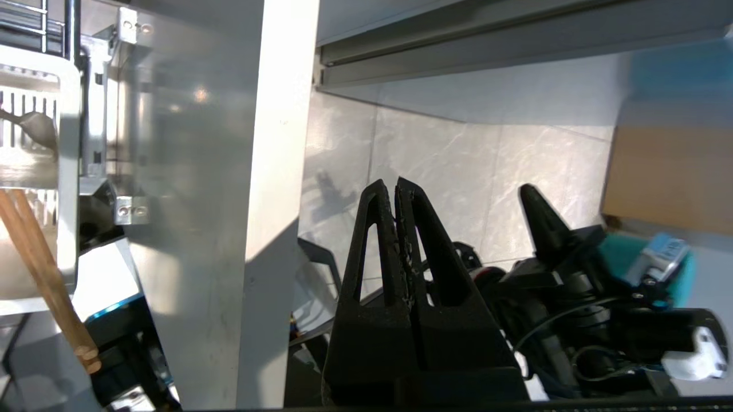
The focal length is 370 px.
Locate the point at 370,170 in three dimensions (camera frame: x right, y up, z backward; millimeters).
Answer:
(17, 130, -1174)

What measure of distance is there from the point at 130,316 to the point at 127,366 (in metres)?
0.08

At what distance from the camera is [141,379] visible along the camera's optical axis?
1.930ft

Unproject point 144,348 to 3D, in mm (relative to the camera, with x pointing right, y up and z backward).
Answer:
(-362, -225, -604)

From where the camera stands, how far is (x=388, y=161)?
120.5 cm

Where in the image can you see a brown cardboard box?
[664,171]

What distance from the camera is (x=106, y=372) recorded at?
1.874ft

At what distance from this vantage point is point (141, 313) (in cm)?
60.9

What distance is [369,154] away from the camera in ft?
3.79

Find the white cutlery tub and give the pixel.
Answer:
(68, 171)

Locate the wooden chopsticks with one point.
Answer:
(39, 269)

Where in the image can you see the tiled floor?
(458, 159)

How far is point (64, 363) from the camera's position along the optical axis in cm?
55.3

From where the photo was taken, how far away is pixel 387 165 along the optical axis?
120.8cm

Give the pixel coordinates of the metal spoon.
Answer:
(36, 127)

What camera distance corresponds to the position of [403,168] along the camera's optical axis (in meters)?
1.25
